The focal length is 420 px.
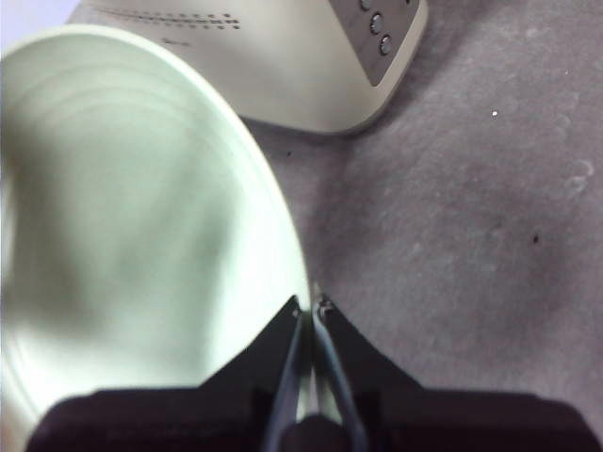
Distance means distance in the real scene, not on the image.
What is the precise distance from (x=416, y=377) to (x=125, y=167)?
21.7cm

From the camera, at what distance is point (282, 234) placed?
142 mm

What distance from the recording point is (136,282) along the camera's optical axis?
0.187m

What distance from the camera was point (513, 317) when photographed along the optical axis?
0.873 ft

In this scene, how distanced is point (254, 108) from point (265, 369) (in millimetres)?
321

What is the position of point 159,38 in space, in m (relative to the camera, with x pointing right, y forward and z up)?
(-0.116, 0.331, 0.145)

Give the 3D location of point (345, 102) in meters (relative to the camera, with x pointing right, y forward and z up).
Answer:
(0.027, 0.316, 0.091)

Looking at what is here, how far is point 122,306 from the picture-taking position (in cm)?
18.8

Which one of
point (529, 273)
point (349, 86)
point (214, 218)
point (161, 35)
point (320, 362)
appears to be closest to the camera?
point (320, 362)

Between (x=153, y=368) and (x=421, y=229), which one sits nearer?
(x=153, y=368)

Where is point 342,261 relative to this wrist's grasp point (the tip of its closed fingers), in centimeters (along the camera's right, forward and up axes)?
(2.6, 19.5, -0.3)

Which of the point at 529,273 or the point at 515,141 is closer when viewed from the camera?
the point at 529,273

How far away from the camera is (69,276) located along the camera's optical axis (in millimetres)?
194

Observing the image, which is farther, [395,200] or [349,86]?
[395,200]

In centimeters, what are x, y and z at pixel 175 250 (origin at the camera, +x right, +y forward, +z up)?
(-5.6, 18.0, -1.1)

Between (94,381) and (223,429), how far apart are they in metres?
0.160

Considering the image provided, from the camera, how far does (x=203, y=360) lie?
0.171 metres

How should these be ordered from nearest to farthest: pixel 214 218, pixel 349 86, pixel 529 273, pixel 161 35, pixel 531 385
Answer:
pixel 214 218
pixel 531 385
pixel 529 273
pixel 349 86
pixel 161 35

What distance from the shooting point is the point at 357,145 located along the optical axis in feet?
1.185

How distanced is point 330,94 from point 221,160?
0.171 m

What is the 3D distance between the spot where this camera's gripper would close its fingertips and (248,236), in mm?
40

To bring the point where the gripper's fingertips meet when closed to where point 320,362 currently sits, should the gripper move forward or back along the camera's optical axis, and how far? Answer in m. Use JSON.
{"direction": "back", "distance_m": 0.029}

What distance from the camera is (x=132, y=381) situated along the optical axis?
0.590 feet

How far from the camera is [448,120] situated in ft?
1.093

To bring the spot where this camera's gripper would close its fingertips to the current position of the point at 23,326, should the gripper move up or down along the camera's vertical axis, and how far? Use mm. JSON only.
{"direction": "down", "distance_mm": 20}

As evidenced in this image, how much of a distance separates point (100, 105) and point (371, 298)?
0.700 feet

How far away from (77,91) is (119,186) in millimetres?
41
